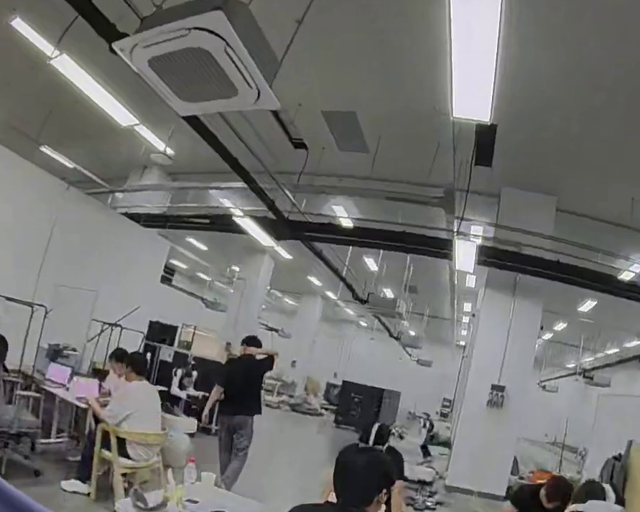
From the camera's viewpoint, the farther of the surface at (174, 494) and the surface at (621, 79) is the surface at (621, 79).
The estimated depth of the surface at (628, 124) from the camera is 4.06 m.
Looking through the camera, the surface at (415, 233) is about 6.39 m away.
